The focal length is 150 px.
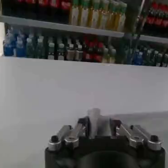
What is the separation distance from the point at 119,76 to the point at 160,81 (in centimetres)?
12.4

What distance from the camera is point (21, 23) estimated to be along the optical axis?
98.9 centimetres

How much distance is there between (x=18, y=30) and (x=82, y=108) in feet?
3.819

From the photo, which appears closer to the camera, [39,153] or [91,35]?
[39,153]

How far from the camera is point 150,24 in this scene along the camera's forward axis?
3.992 ft

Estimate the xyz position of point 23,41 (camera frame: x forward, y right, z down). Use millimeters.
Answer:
(1093, -429, -303)

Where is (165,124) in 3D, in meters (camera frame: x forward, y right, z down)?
(0.253, 0.141, 0.070)

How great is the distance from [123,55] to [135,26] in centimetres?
24.0

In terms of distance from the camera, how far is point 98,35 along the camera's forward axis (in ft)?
4.266

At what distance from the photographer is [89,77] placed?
355mm

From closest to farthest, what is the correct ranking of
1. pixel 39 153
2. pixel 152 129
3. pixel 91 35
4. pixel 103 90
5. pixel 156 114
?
pixel 39 153 < pixel 152 129 < pixel 156 114 < pixel 103 90 < pixel 91 35

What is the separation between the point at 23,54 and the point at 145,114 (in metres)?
1.020

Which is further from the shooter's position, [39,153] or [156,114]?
[156,114]

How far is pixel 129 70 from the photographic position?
43.0 cm

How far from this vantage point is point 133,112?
10.80 inches

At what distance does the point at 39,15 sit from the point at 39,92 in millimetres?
906

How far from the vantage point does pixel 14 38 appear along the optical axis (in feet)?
3.691

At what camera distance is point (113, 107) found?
10.94 inches

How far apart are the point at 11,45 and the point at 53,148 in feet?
3.598

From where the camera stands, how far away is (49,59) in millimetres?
1142

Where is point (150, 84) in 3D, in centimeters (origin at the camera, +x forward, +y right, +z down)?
(38.0, 17.3, 0.1)

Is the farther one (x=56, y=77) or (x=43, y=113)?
(x=56, y=77)

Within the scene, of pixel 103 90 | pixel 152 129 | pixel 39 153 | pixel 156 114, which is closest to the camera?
pixel 39 153
